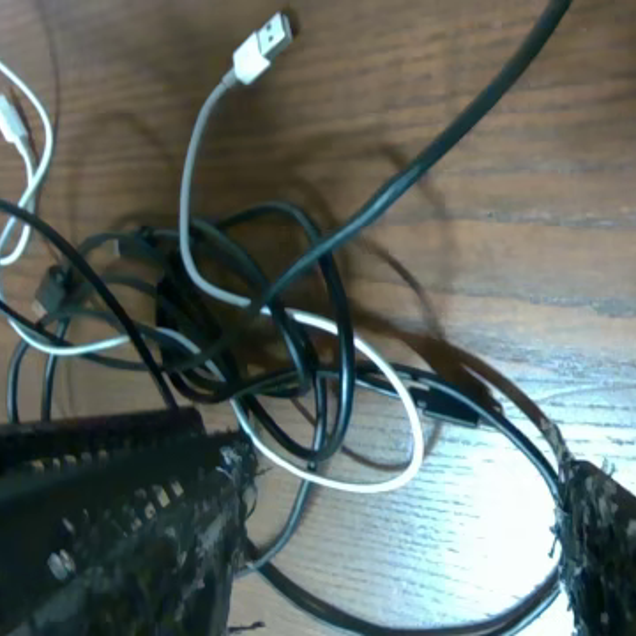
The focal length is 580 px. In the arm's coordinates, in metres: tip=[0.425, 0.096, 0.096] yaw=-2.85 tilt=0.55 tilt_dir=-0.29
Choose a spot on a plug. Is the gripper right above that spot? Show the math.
Plug: pixel (272, 37)
Going straight down, the gripper lands at: (532, 384)
Error right in the image ≈ -0.094 m
Error up in the image ≈ 0.118 m
Image right, in the arm's axes = (cos(yaw), sin(yaw)) = (cos(-2.85), sin(-2.85)) = (-0.958, -0.287)
Image up, in the arm's axes = (-sin(yaw), cos(yaw)) = (0.287, -0.958)
Move = error right * image right + error up * image up = -0.094 * (-0.958, -0.287) + 0.118 * (0.287, -0.958) = (0.124, -0.086) m
Goal = tip + move = (0.425, 0.096) + (0.124, -0.086) = (0.549, 0.010) m
Length of the move = sqrt(0.124^2 + (-0.086)^2) = 0.151 m
Lined up (within 0.02 m)? 0.151 >= 0.02, so no
